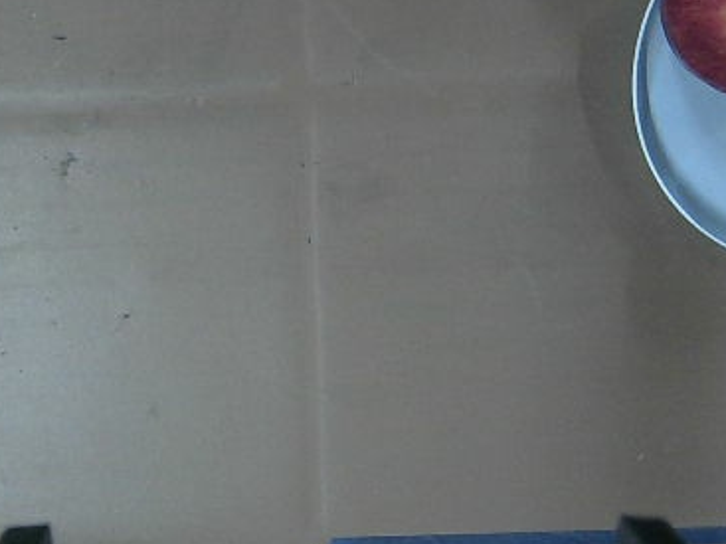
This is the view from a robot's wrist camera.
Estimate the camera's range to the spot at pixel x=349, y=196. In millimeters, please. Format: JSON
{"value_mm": 452}
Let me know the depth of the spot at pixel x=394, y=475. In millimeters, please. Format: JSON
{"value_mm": 488}
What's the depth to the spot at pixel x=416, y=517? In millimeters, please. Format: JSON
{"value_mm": 494}
